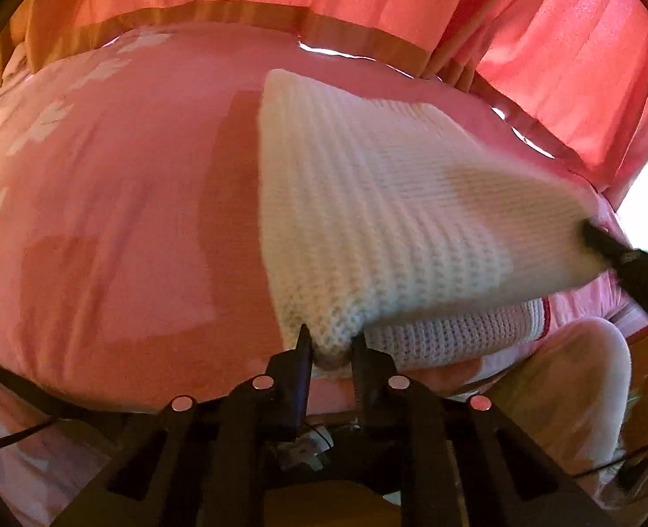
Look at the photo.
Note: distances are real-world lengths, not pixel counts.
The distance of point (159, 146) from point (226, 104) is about 9.5 cm.
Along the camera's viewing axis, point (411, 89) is 42.1 cm out.
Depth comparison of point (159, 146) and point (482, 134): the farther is point (482, 134).
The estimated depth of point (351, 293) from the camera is 10.9 cm.
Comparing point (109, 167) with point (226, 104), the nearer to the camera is point (109, 167).
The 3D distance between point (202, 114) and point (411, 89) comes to 39.2 cm.
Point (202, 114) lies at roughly 22.9 cm from the camera.
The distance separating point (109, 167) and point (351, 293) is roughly 23.3 cm.
